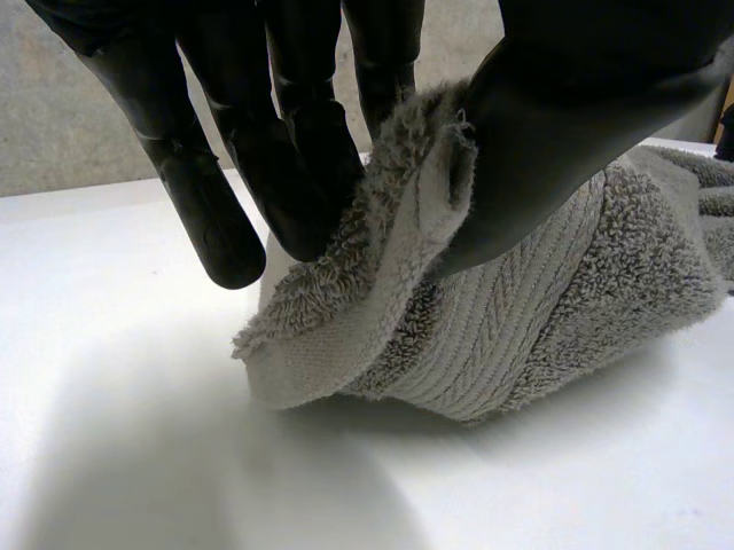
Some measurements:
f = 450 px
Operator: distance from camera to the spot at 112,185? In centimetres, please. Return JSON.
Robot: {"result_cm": 60.7}
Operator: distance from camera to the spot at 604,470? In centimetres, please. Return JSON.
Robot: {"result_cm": 17.4}
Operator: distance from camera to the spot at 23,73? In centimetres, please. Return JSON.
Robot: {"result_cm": 53.2}
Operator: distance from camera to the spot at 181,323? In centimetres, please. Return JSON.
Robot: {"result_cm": 26.9}
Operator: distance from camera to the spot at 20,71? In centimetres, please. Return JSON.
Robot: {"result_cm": 53.0}
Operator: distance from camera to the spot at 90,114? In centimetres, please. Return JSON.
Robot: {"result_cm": 57.6}
